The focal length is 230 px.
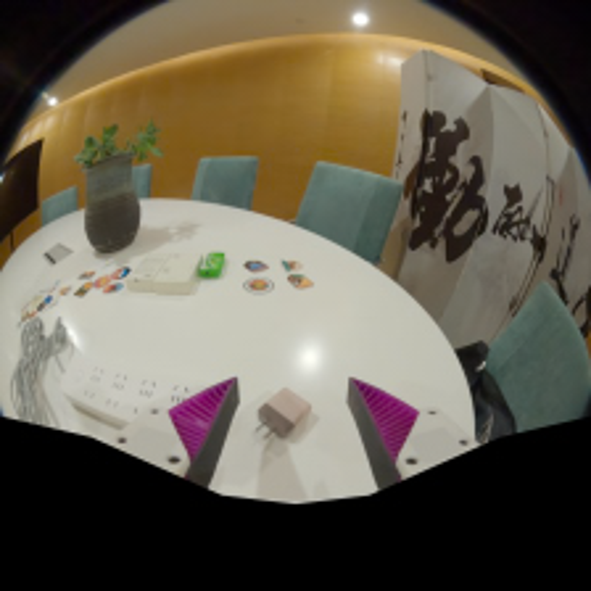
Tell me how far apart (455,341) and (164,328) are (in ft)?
4.677

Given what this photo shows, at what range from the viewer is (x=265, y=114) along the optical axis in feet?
6.258

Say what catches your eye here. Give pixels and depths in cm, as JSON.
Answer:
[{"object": "potted plant", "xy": [112, 191], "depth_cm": 40.9}, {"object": "pale green box", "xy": [172, 267], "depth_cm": 41.4}, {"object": "calligraphy banner", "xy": [476, 186], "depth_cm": 77.0}, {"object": "white table", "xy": [317, 331], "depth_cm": 35.6}, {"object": "small pale pink charger", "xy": [283, 412], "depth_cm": 20.8}]

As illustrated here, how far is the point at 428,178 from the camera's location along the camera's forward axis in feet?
2.706

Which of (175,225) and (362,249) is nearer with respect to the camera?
(175,225)

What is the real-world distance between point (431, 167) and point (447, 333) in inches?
38.54

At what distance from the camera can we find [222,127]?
6.716ft

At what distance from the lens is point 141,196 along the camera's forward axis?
4.210ft

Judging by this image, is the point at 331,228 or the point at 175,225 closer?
the point at 175,225

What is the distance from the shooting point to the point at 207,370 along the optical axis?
0.886 feet

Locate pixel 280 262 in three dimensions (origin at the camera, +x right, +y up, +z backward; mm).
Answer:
(-34, 74, -529)

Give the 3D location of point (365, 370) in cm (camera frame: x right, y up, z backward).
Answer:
(9.6, -10.5, -29.8)

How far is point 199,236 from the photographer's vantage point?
625 millimetres

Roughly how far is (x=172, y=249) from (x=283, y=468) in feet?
1.837

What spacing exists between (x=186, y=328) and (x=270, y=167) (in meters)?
2.408

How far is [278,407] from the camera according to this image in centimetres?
21.3

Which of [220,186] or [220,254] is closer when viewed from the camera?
[220,254]

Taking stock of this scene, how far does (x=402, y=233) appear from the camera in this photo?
1073 millimetres
